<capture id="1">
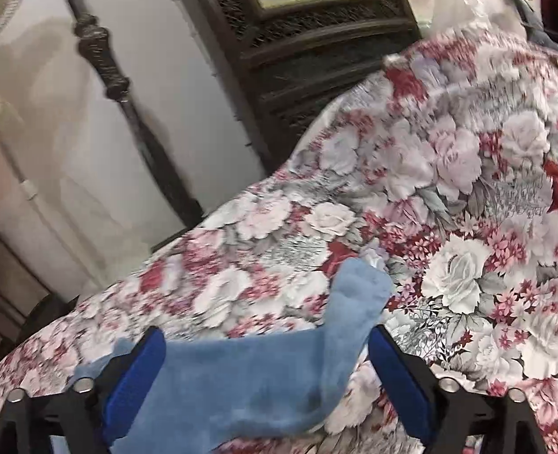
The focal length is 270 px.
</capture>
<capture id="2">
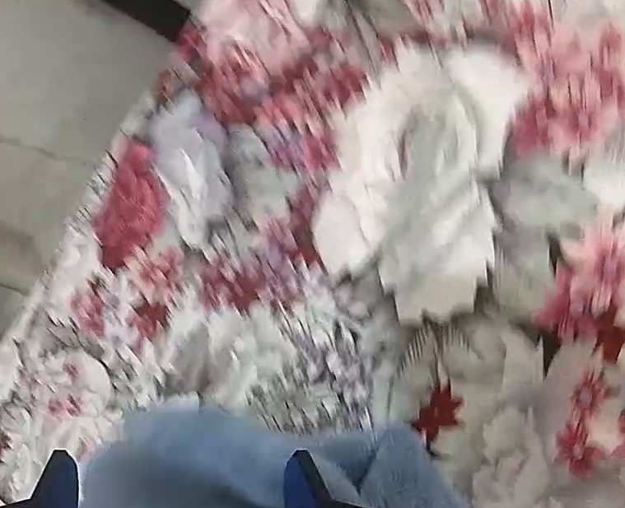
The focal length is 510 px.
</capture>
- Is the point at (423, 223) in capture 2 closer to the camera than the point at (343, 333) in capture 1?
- yep
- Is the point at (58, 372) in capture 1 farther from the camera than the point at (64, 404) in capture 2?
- yep
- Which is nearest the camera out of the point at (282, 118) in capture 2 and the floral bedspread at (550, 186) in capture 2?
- the floral bedspread at (550, 186) in capture 2
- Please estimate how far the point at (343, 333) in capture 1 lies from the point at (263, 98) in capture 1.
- 57.7 centimeters
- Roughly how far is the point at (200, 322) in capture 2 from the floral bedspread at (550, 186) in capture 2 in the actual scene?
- 15.7 centimeters
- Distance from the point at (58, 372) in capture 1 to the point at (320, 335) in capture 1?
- 56.4 centimeters
